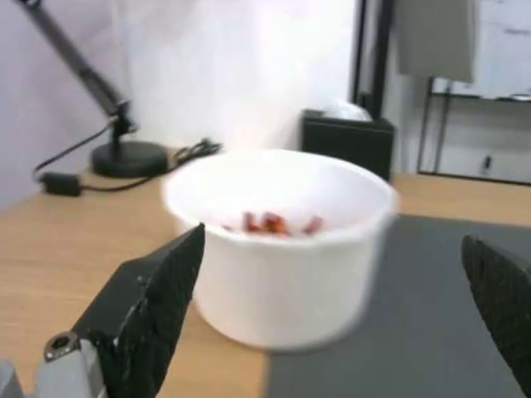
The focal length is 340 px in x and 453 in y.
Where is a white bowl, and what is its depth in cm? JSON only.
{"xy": [275, 293], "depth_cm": 28.4}
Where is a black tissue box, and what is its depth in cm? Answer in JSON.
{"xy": [362, 143], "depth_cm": 69.2}
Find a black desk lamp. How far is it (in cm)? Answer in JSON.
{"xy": [119, 159], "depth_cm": 64.3}
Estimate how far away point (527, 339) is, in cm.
9.1
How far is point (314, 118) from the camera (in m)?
0.689
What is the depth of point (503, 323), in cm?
10.1
